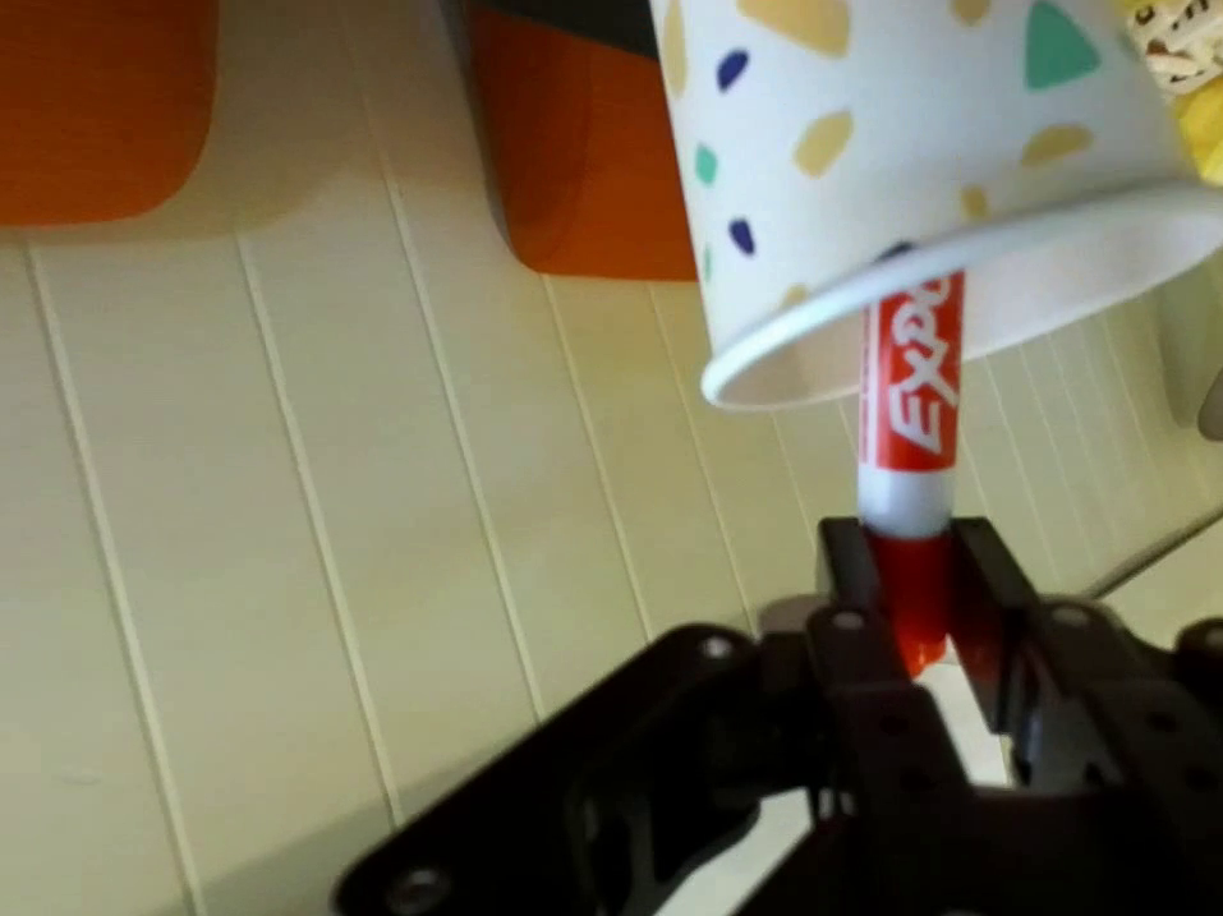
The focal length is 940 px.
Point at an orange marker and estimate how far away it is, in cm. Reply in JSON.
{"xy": [919, 405], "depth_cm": 15.8}
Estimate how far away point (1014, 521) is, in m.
0.882
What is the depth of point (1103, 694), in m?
0.102
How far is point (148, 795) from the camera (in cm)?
36.0
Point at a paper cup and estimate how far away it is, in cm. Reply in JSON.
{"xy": [890, 138], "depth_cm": 12.7}
